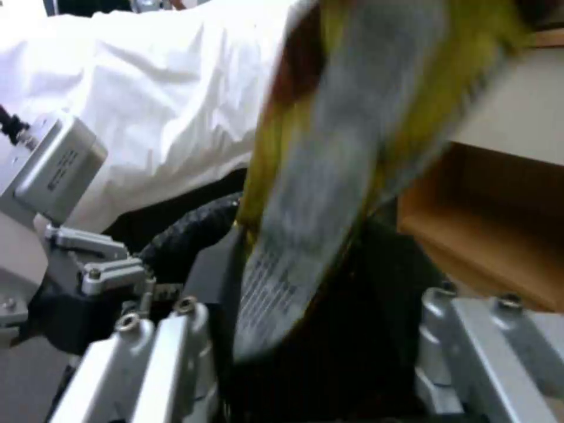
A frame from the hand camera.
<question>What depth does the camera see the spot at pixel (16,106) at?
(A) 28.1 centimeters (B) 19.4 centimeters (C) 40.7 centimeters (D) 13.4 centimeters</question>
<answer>(C)</answer>
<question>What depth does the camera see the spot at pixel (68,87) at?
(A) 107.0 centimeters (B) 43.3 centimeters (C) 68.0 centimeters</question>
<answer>(B)</answer>
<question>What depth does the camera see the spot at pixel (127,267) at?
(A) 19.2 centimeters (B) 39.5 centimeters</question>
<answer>(A)</answer>
